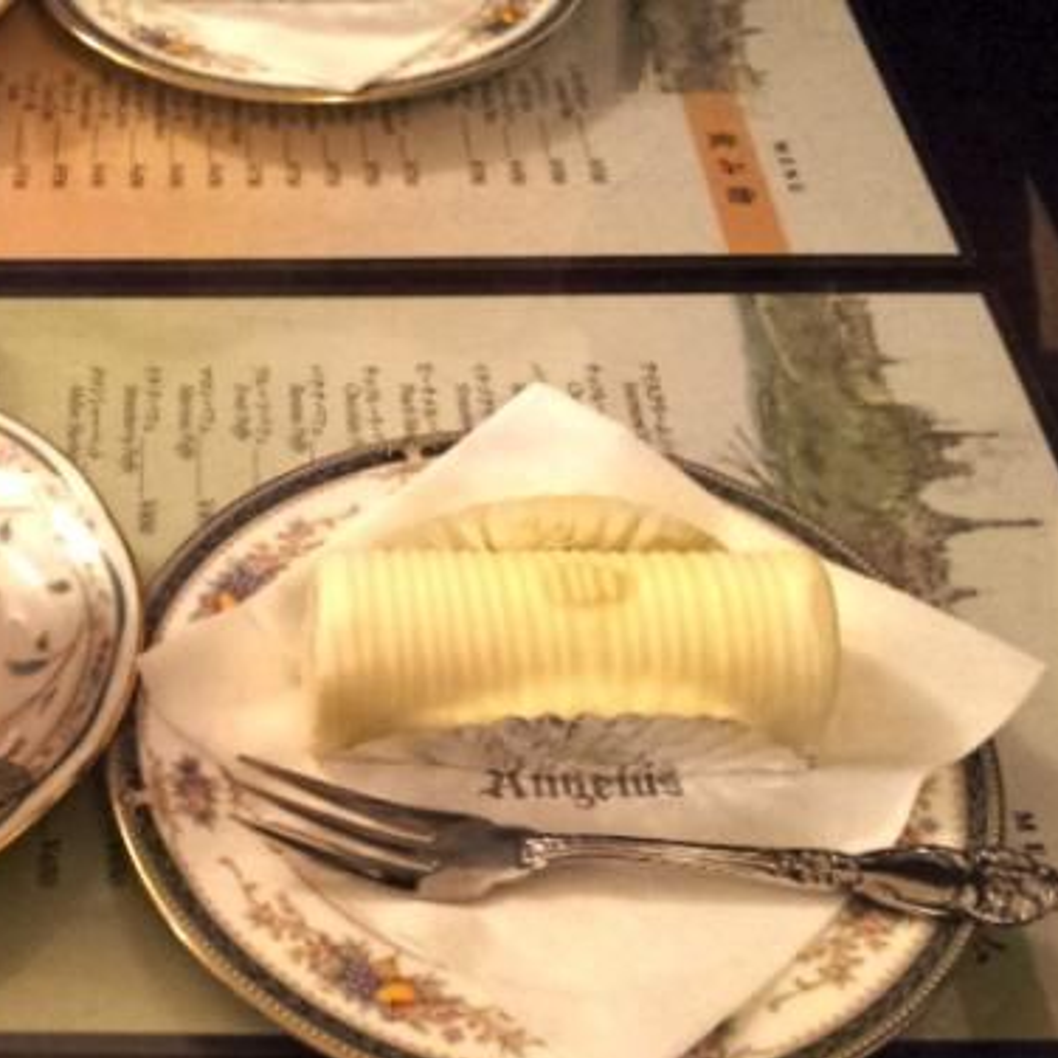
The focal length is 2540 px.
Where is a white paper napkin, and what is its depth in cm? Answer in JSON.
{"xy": [614, 918], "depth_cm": 47.5}
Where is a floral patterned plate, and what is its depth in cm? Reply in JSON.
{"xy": [423, 994], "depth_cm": 46.2}
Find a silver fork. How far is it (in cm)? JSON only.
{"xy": [527, 853], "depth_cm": 47.9}
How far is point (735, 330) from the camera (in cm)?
62.0
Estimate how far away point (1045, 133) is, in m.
0.710
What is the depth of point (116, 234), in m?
0.653
